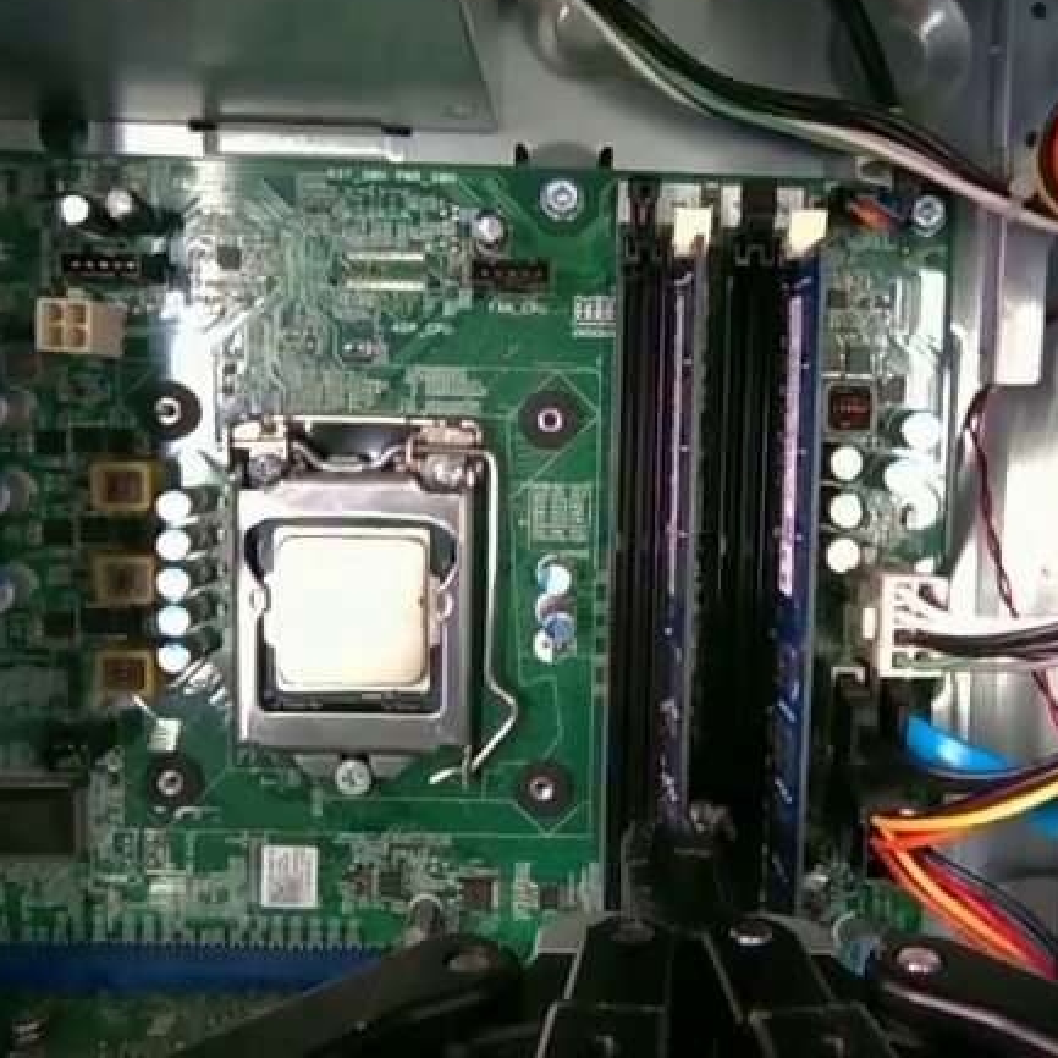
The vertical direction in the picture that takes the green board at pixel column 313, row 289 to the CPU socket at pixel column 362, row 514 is down.
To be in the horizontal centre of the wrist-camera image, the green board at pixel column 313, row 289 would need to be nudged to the right.
